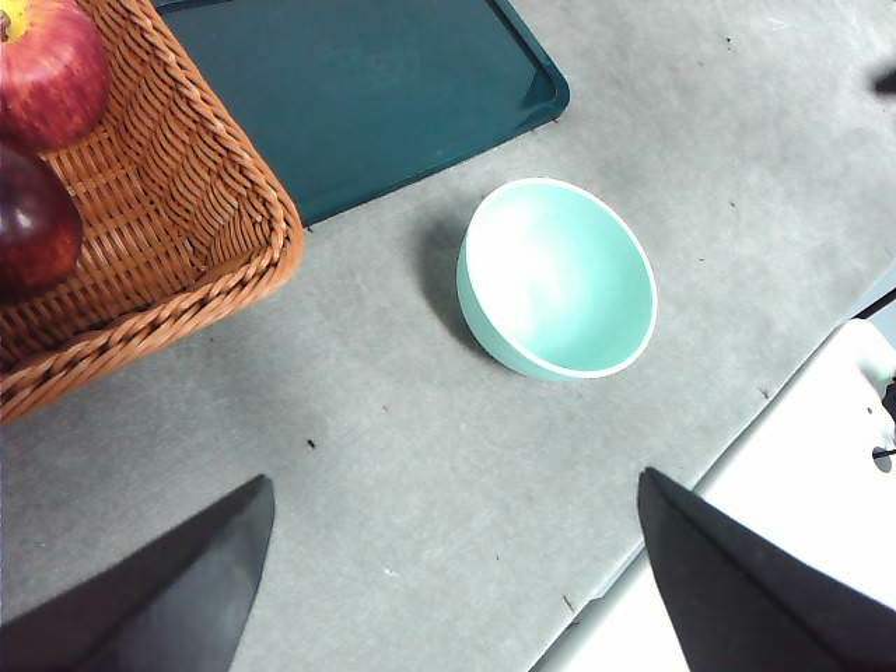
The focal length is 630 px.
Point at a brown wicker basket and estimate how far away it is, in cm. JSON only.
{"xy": [193, 227], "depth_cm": 31.5}
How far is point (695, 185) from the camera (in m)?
0.51
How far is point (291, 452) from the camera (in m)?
0.31
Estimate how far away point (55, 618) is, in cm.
7.5
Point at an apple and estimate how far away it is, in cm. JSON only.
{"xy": [42, 230], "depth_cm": 24.6}
